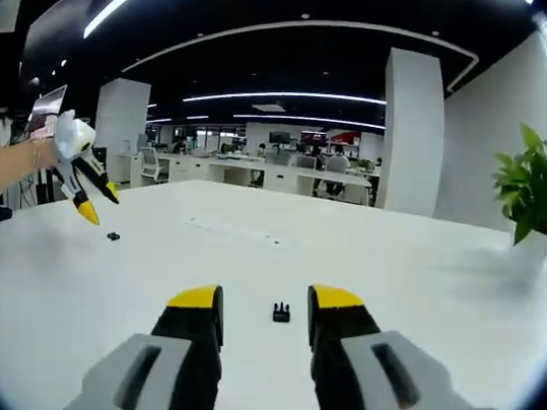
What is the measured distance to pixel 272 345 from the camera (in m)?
0.186

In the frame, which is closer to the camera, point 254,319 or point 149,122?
point 254,319

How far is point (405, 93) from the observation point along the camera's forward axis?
1.992m

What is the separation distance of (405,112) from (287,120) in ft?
8.940

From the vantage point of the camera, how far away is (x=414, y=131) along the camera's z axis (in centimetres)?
207.9

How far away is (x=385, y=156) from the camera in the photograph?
2604 mm

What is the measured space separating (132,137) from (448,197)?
5.951 meters

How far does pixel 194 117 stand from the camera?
4485 mm

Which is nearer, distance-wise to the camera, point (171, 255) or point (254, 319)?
point (254, 319)

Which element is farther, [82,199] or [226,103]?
[226,103]

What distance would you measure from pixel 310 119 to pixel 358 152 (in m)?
1.262

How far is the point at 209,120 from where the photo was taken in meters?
4.442

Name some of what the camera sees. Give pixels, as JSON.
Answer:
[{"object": "plant", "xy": [537, 192]}]

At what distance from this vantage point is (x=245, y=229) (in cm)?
50.9

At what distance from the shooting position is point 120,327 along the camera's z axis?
0.509 feet

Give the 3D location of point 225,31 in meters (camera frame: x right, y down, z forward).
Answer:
(-0.611, -2.274, 2.085)

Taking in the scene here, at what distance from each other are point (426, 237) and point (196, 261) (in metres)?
0.672

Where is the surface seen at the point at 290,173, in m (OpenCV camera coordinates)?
(0.199, -0.368, 2.445)
